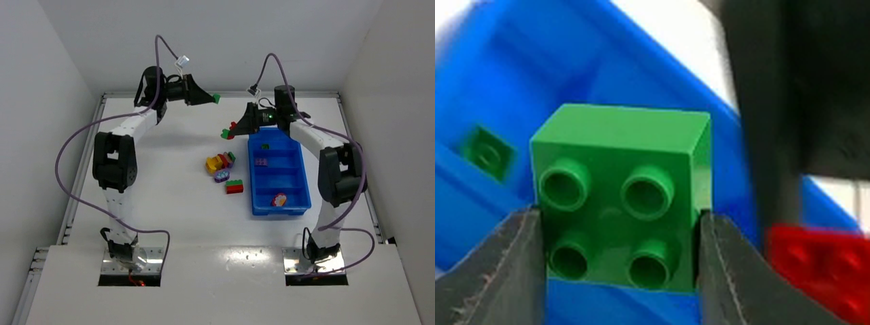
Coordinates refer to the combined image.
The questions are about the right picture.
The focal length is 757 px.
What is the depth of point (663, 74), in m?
0.529
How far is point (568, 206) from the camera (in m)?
0.139
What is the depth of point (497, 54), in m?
0.524
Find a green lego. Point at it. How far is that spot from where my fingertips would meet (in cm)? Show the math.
Where the fingertips would meet: pixel (621, 228), depth ≈ 14.9 cm
Green lego: pixel (620, 175), depth ≈ 13.9 cm
Forward = object depth - fingertip depth = 13.9 - 14.9 = -1.0 cm
Right of the fingertips ≈ 0.0 cm
Down from the fingertips ≈ -1.1 cm
Straight-line distance = sqrt(forward^2 + right^2 + down^2) = sqrt((-1.0)^2 + 0.0^2 + (-1.1)^2) = 1.5 cm
